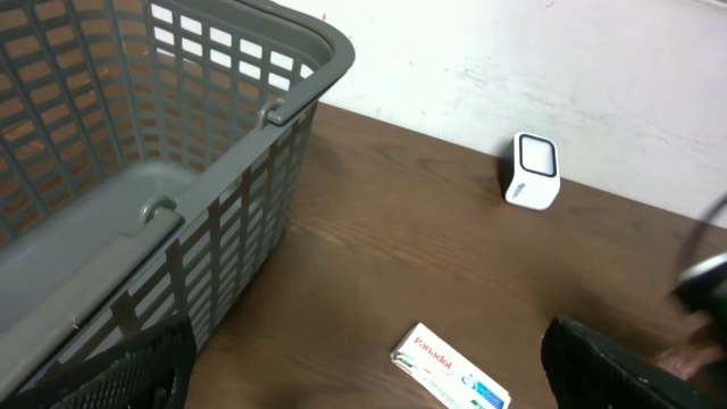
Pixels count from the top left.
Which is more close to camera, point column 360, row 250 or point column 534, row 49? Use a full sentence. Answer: Of point column 360, row 250 and point column 534, row 49, the shallower in depth is point column 360, row 250.
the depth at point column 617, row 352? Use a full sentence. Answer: The camera depth at point column 617, row 352 is 7.2 centimetres.
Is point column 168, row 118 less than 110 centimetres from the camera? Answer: yes
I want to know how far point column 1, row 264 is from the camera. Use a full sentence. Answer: The photo places point column 1, row 264 at a depth of 37.1 centimetres.
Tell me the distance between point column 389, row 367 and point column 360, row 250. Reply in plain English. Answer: Straight-line distance, point column 389, row 367 to point column 360, row 250: 16.3 centimetres.
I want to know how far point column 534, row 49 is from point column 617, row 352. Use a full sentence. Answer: Between point column 534, row 49 and point column 617, row 352, the distance is 66.7 centimetres.
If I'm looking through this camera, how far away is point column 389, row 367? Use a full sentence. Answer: Point column 389, row 367 has a depth from the camera of 41.4 centimetres.
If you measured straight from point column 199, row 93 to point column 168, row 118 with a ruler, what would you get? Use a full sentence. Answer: As the crow flies, point column 199, row 93 to point column 168, row 118 is 6.7 centimetres.
